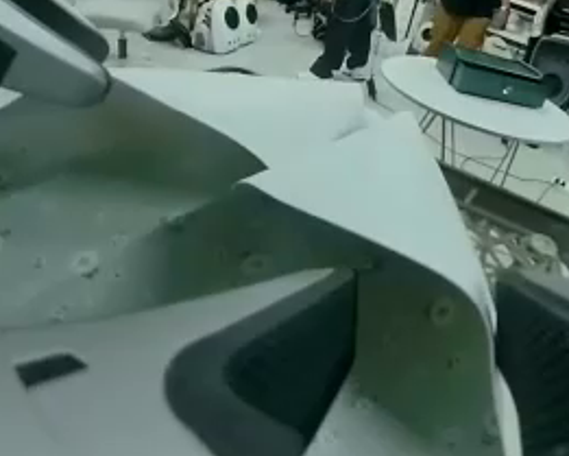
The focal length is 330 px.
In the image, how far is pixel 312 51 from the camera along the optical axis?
277.3 centimetres

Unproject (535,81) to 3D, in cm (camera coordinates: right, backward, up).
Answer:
(54.4, -53.3, 30.0)

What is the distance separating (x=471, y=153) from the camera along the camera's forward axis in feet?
5.608

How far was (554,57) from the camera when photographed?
4.253ft

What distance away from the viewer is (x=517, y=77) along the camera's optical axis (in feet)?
1.769

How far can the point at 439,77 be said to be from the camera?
2.124 ft

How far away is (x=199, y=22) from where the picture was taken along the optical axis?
2211 mm

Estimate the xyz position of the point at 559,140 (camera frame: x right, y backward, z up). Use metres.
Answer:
(0.502, -0.457, 0.132)

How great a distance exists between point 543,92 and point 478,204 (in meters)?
0.485

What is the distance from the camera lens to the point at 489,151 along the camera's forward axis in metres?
1.744

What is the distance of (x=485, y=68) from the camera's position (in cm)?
54.8

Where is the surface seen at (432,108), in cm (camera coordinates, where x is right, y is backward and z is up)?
(24.8, -50.3, 20.0)

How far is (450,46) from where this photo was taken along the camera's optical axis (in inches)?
24.23
